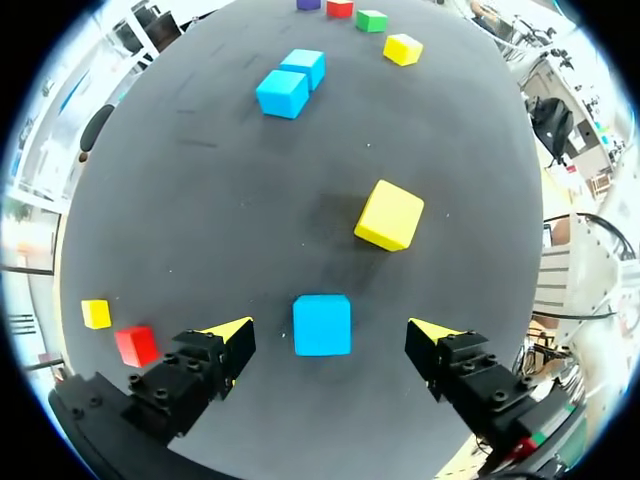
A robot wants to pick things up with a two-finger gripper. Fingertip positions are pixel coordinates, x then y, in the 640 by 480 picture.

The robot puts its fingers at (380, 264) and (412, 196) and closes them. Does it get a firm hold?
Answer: Yes

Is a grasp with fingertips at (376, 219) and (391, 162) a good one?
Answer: No

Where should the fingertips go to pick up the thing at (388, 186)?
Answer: [[346, 204], [417, 238]]

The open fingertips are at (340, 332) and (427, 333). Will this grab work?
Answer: No

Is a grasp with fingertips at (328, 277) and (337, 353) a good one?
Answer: Yes

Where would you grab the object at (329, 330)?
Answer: [[281, 318], [363, 317]]

